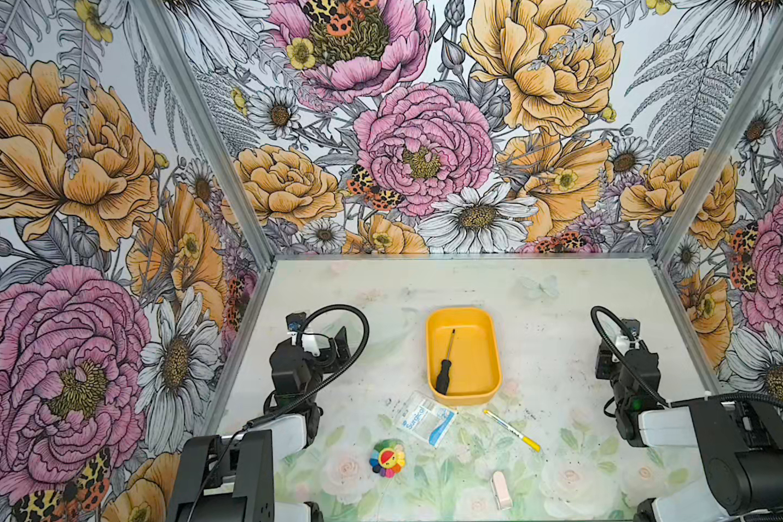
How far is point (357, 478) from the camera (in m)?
0.838
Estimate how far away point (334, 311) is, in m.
0.760
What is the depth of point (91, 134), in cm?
66.0
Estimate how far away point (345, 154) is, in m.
1.023
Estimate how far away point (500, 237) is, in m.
1.238
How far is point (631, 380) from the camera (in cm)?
74.4
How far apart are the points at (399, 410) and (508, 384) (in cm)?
25.6
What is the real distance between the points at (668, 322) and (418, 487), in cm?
76.8
